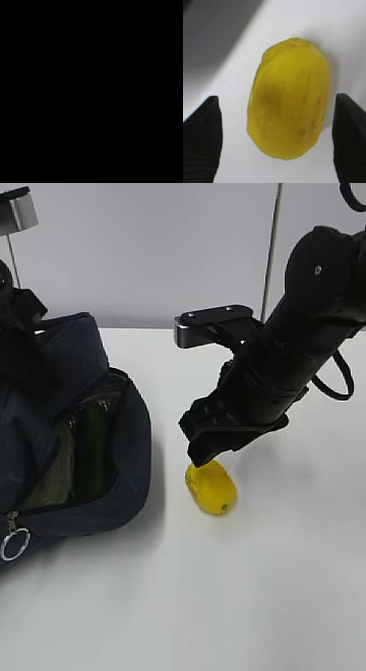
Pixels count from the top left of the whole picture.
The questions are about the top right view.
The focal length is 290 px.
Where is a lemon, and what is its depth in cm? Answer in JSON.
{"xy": [288, 96], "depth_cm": 15.2}
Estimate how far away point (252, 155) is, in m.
0.205
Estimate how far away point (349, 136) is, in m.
0.095
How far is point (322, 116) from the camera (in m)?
0.164
